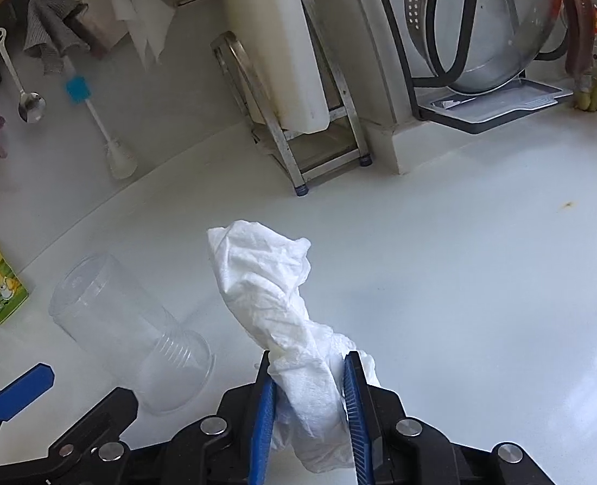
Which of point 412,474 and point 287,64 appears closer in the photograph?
point 412,474

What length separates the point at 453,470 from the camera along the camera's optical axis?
5.4 centimetres

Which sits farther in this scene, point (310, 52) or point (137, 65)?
point (137, 65)

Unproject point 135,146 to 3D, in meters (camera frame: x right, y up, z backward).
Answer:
(-0.244, 0.152, -0.448)

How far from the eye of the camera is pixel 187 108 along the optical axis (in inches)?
17.52

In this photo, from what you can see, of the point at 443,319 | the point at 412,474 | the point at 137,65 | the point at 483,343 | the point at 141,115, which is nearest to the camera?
the point at 412,474

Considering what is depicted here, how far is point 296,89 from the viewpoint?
202 millimetres

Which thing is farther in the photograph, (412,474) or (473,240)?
(473,240)

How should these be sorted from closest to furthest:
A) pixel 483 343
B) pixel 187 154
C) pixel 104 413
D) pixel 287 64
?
pixel 104 413
pixel 483 343
pixel 287 64
pixel 187 154

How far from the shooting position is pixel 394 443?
6.7cm

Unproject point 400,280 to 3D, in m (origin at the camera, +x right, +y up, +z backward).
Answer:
(0.063, -0.023, -0.198)

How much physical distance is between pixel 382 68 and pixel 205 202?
0.255 meters

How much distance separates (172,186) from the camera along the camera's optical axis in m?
0.487

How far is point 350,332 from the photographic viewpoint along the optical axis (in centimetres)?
18.2

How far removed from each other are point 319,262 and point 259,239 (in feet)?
0.414

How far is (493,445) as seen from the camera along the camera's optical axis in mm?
106

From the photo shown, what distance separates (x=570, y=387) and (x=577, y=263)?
86 millimetres

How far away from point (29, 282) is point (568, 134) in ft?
2.715

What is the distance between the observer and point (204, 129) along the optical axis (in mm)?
470

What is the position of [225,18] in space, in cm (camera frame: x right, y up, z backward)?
(-10.0, 31.0, -37.3)

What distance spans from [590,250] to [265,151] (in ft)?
1.170

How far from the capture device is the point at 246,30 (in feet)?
0.729

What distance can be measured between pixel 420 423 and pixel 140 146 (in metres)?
0.504
